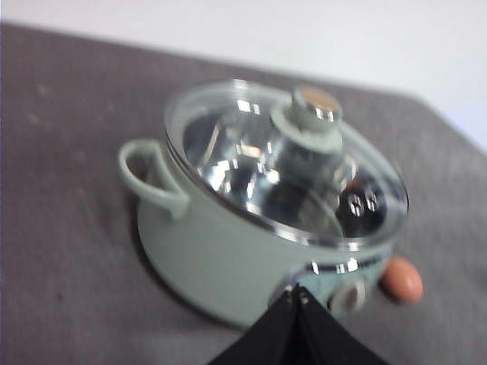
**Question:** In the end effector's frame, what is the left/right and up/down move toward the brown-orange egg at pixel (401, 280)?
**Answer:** right by 0.124 meters / down by 0.168 meters

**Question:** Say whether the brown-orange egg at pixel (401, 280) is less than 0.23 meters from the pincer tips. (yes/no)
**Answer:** no

